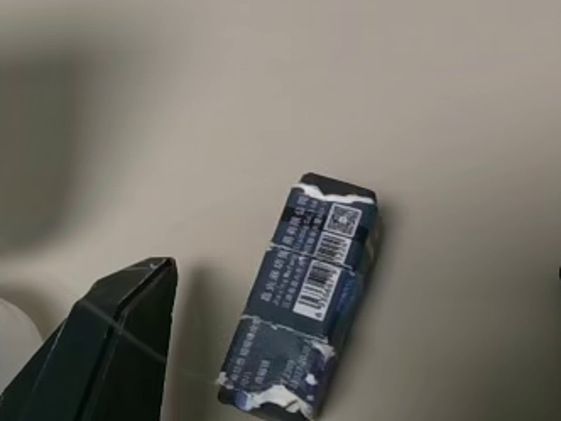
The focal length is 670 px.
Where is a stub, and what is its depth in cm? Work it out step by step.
Pixel: (306, 293)
Endpoints: (261, 417), (345, 183)
Apparent span = √((345 - 261)² + (417 - 183)²) = 249 px
True span ≈ 4.5 cm
Depth = focal length · true span / apparent span = 670 · 4.5 / 249 = 12.1 cm
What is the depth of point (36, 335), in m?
0.128
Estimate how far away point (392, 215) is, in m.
0.129
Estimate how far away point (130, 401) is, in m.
0.096
